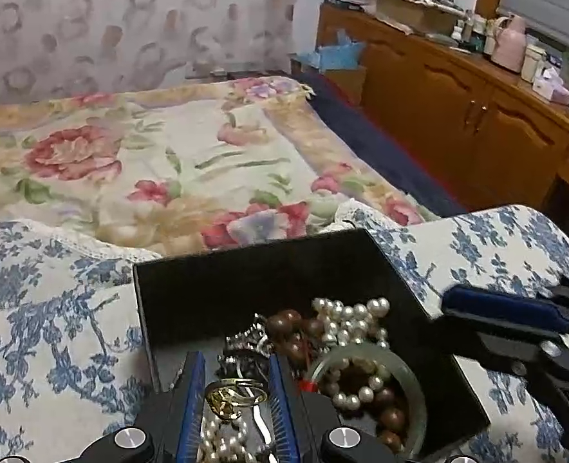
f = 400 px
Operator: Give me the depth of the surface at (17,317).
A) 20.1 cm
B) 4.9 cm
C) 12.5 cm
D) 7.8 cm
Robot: A
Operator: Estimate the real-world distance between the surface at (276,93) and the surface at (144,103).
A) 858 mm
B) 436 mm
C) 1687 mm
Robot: B
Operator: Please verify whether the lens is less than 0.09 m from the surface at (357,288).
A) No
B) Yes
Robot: A
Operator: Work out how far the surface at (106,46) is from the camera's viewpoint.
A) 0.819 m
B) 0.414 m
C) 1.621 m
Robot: C
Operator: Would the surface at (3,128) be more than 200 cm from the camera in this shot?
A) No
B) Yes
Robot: A
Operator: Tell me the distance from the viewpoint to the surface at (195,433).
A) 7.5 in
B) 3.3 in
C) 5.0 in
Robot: B
